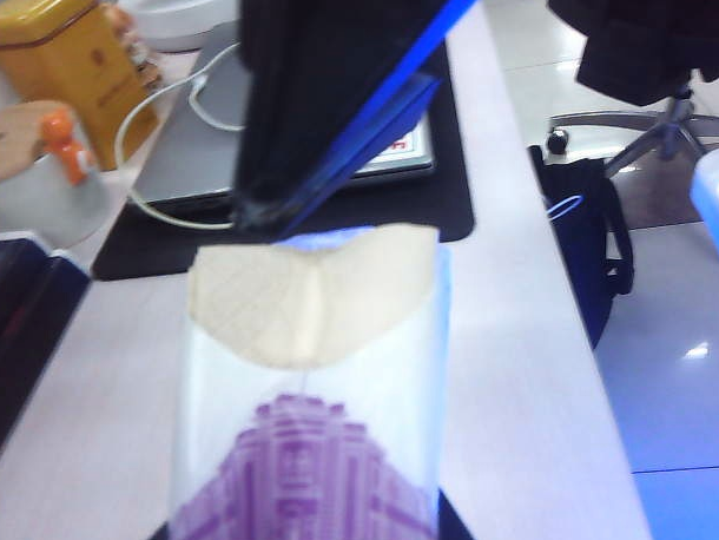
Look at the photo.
<question>Estimate depth: point (505,184).</question>
<answer>About 37.0 centimeters.</answer>
<question>Tell me which of the cream tissue at (311,291) and the black mat at (447,216) is more distant from the lens.</question>
<answer>The black mat.</answer>
<question>For this image, determine the depth of the yellow tin at (76,51).</question>
<answer>About 43.6 centimeters.</answer>
